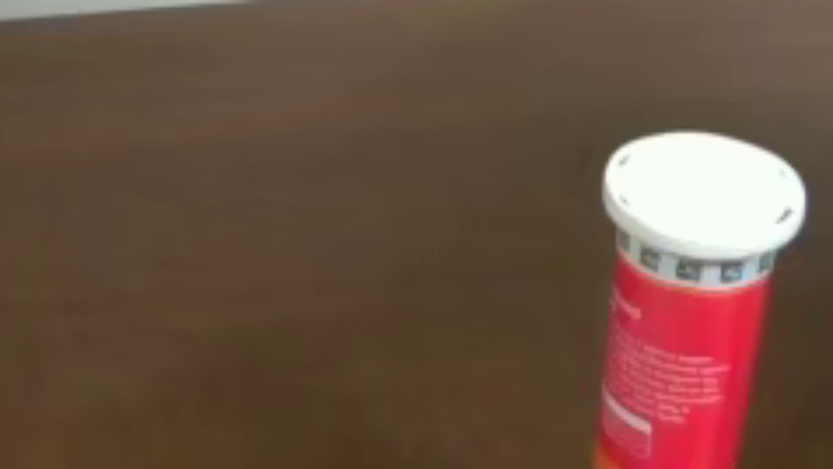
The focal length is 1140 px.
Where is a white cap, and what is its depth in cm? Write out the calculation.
Position in the image: (701, 194)
Edges: (607, 197), (803, 197)
Apparent size = 803 - 607 = 196 px
Real size ≈ 3.4 cm
Distance = focal length * real size / apparent size = 1140 * 3.4 / 196 = 19.8 cm
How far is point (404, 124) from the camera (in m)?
0.501
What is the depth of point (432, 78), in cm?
53.6
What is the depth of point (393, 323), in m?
0.384
